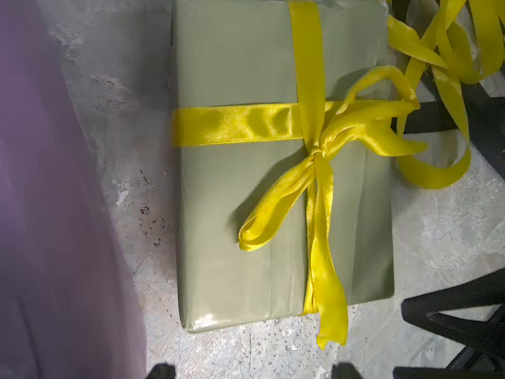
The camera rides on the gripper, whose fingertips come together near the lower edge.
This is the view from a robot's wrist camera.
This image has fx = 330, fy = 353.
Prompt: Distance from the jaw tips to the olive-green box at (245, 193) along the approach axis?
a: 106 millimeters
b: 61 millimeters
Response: a

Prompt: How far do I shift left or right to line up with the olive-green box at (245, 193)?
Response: left 4 millimeters

